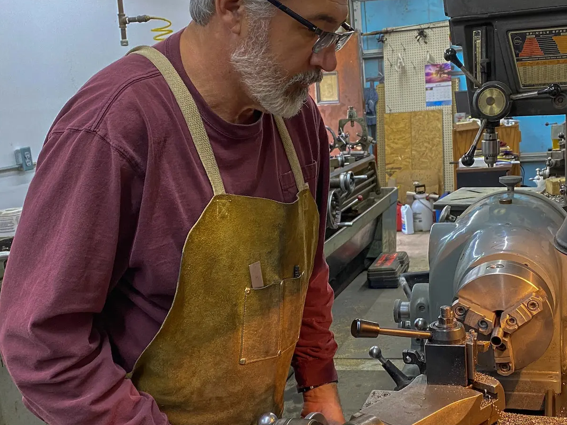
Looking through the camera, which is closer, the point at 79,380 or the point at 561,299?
the point at 79,380

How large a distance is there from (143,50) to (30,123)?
3.02 meters

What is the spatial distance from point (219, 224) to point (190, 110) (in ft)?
0.58

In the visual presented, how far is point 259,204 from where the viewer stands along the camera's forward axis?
1.06 metres

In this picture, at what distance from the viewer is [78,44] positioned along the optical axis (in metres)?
4.17

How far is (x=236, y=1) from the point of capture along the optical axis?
1008mm

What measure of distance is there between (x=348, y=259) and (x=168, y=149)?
137 inches

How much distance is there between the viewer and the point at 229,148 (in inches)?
42.3

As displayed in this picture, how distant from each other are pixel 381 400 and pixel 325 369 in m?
0.42

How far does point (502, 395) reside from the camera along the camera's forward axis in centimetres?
102

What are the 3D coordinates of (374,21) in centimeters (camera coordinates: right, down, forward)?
(108, -224, 762)

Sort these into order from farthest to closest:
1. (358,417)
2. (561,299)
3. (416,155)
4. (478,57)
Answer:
(416,155), (478,57), (561,299), (358,417)

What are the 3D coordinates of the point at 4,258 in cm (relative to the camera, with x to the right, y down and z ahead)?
(-78, 13, 191)

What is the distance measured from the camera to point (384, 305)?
4.03 meters

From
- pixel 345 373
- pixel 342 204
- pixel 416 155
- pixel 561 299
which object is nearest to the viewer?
pixel 561 299

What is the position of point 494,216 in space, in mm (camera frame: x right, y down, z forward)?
(486, 9, 1451)

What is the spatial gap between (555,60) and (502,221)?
482 mm

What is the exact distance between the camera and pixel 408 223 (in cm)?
654

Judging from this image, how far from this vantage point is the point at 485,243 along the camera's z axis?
131 cm

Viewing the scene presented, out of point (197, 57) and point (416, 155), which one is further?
point (416, 155)

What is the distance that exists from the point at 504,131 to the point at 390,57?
155cm

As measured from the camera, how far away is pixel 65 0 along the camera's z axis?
4.07 metres

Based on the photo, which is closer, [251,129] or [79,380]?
[79,380]
